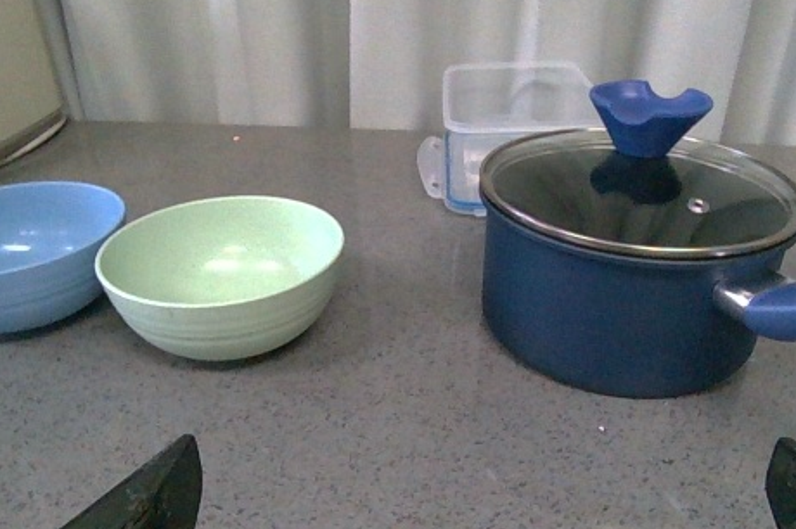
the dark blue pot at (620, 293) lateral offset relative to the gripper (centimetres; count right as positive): 8.7
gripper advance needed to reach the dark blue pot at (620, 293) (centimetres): 20.5
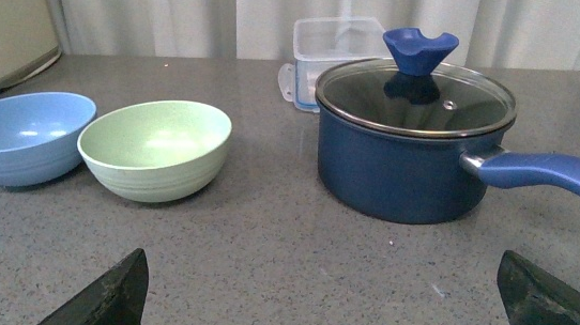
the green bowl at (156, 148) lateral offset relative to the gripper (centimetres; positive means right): -13.5
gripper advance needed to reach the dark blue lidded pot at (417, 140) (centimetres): 19.8
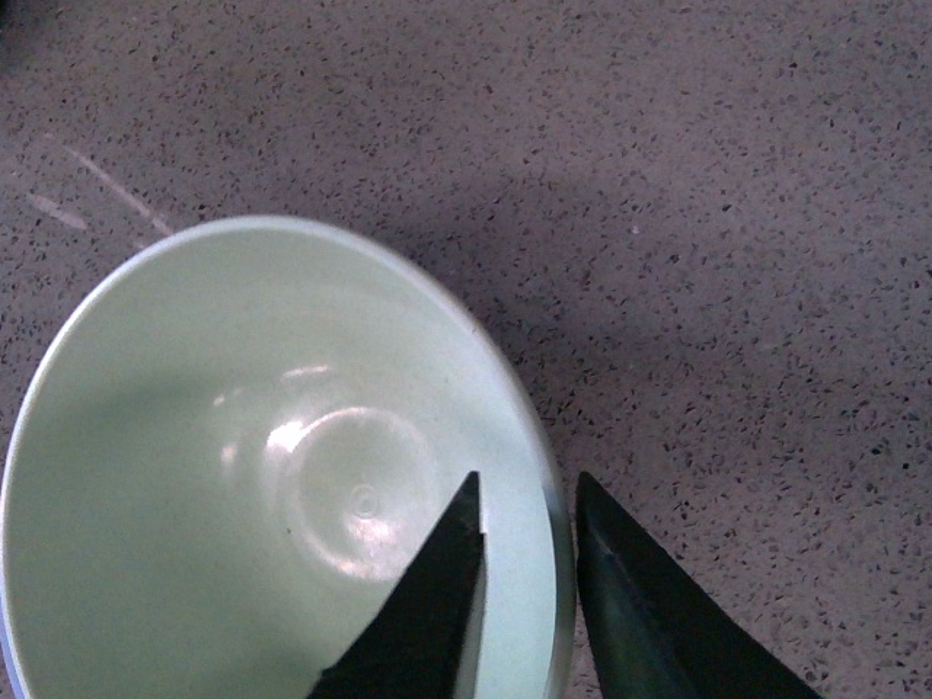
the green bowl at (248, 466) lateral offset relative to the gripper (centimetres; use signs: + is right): -7.0
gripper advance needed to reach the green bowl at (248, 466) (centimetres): 5.1
